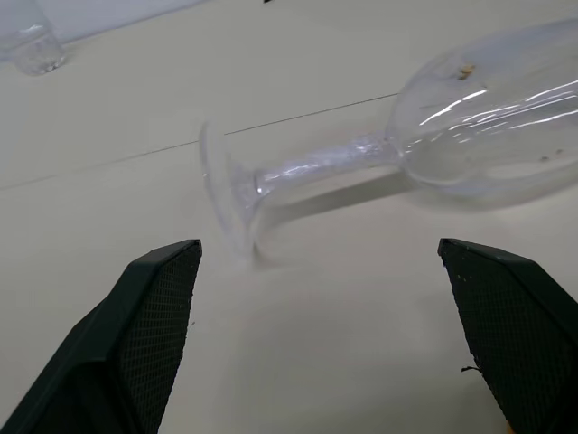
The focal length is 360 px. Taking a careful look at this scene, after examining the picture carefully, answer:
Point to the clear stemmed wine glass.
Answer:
(379, 154)

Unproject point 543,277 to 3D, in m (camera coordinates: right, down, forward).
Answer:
(0.052, 0.013, 0.071)

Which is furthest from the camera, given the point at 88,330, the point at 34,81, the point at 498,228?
the point at 34,81

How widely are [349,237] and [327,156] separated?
50 mm

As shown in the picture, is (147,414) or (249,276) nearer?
(147,414)

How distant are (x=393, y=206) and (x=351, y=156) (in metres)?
0.036

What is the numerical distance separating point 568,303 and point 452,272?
0.032 metres

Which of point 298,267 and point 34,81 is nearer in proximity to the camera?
point 298,267

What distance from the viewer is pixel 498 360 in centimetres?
7.4

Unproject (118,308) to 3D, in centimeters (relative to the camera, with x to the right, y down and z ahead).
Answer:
(-2.9, 1.7, 6.3)

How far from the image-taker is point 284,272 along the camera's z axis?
164 mm

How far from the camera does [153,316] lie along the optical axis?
2.69 inches

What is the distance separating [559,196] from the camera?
0.524 feet

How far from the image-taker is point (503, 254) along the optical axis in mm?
81

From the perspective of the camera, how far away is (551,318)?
0.200 ft

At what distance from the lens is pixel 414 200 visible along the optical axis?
172 millimetres

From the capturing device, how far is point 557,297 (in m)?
0.065

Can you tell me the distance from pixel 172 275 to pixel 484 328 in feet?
0.233
